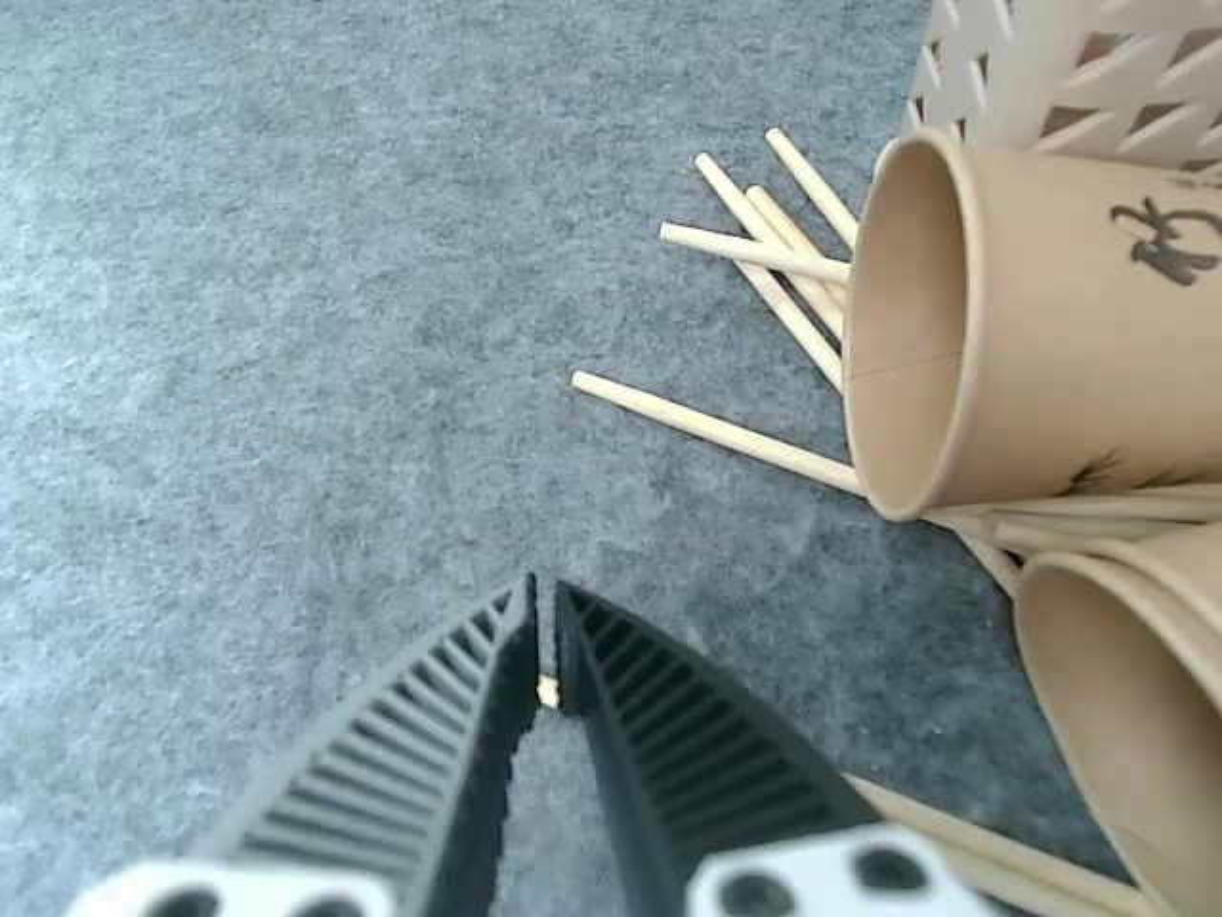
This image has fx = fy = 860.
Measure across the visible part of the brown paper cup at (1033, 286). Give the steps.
Real size: about 6.1 cm
Edges: (1033, 153), (1033, 497)
Apparent size = 497 - 153 = 344 px
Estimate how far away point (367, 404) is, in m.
0.22
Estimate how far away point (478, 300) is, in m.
0.24
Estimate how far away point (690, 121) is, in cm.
26.5
